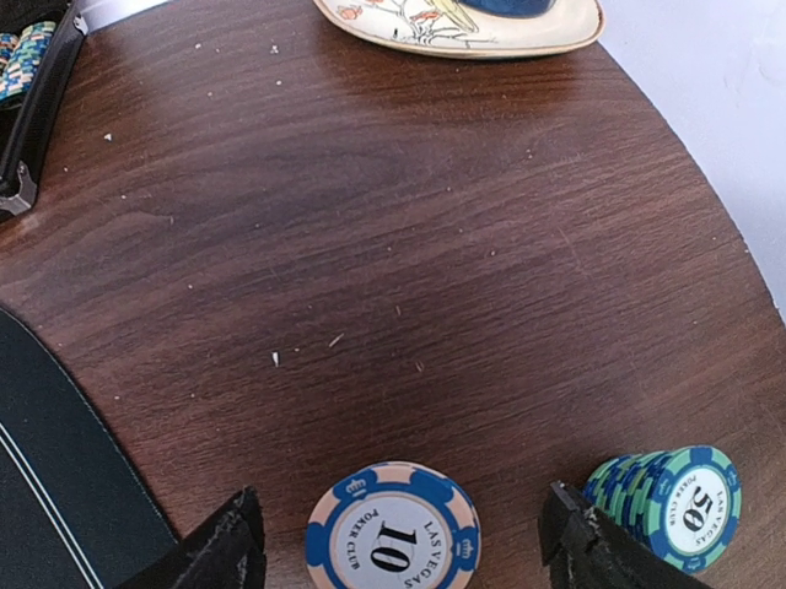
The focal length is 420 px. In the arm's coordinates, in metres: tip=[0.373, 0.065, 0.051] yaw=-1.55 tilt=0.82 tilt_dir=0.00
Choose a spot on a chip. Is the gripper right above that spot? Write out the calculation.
Chip: at (397, 527)
Spot straight below the gripper: (405, 514)
Error right in the picture ≈ -0.002 m
Error up in the picture ≈ -0.002 m
Picture right, in the arm's axes = (cos(yaw), sin(yaw)) = (cos(-1.55), sin(-1.55)) = (0.021, -1.000)
Picture up, in the arm's axes = (-sin(yaw), cos(yaw)) = (1.000, 0.021)
Move = error right × picture right + error up × picture up = -0.002 × (0.021, -1.000) + (-0.002) × (1.000, 0.021) = (-0.002, 0.002) m
Goal = tip + move = (0.373, 0.065) + (-0.002, 0.002) = (0.371, 0.067) m
Distance to move = √((-0.002)² + 0.002²) = 0.003 m
Lined up (within 0.02 m)? 0.003 < 0.02, so yes
